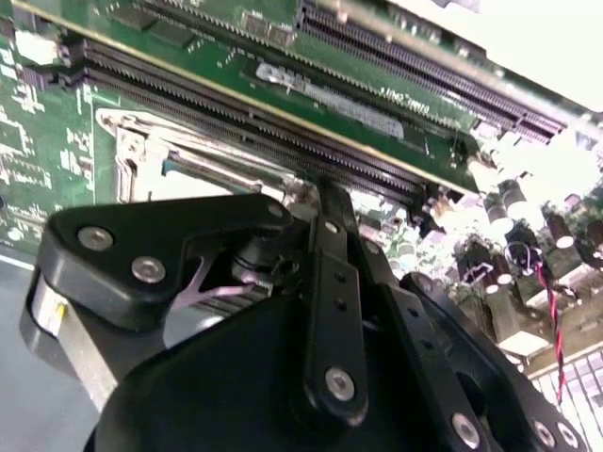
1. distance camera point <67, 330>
Depth: 7.2 cm.
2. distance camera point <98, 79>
Depth: 13.3 cm.
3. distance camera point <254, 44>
Depth: 11.8 cm.
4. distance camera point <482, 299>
Depth: 18.8 cm.
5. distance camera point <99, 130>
Depth: 15.2 cm.
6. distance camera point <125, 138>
Depth: 14.7 cm.
